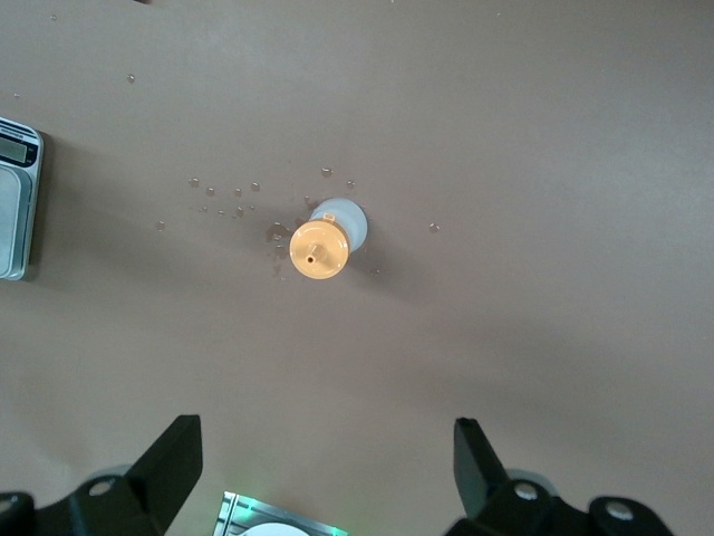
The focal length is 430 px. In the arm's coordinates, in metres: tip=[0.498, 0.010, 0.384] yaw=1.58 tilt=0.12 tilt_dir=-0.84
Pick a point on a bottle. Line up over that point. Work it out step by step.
Bottle: at (325, 239)
Spot straight below the gripper: (376, 256)
Offset right in the image ≈ -0.038 m
Offset up in the image ≈ 0.042 m
Image right, in the arm's axes = (cos(yaw), sin(yaw)) = (cos(1.58), sin(1.58)) = (-0.009, 1.000)
Image up, in the arm's axes = (-sin(yaw), cos(yaw)) = (-1.000, -0.009)
Move = offset right × image right + offset up × image up = -0.038 × (-0.009, 1.000) + 0.042 × (-1.000, -0.009) = (-0.042, -0.038) m
Target = tip + move = (0.498, 0.010) + (-0.042, -0.038) = (0.456, -0.028) m
Length of the move = √((-0.042)² + (-0.038)²) = 0.057 m
Lined up before the move (within 0.02 m)? 0.057 ≥ 0.02, so no
